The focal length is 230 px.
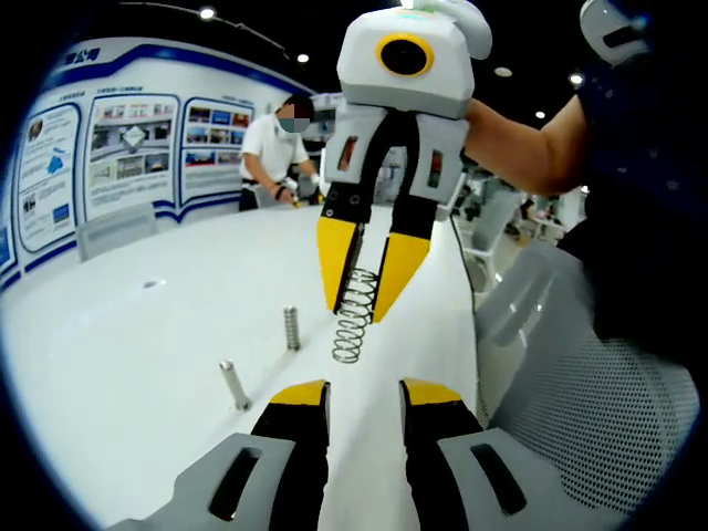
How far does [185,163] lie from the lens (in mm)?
1544

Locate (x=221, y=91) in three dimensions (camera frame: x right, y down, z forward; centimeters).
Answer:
(-141.0, -183.7, 154.3)

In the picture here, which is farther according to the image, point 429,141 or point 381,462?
point 381,462

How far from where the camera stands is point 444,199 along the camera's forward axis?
111 millimetres

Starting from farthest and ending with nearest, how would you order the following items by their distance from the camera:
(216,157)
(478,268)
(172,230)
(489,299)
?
(216,157), (478,268), (172,230), (489,299)

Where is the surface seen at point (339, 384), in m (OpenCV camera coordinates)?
(-0.021, 0.115, 0.217)

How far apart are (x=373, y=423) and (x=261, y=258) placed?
1.521 ft

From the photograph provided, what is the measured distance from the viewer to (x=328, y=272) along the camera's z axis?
0.115 m

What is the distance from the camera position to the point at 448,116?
4.35 inches

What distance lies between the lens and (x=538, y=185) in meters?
0.233

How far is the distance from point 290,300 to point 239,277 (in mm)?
148

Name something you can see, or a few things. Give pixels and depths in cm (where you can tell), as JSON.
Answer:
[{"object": "spring", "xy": [354, 315]}, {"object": "pin", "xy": [233, 383], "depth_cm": 15.4}]

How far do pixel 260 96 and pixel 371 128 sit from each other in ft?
9.823

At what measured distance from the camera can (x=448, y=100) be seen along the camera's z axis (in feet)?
0.318

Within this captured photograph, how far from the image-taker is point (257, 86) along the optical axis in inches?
75.26

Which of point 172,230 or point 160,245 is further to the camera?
point 172,230

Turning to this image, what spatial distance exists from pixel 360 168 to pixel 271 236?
0.682 m

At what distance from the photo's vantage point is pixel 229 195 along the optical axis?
2.133 metres
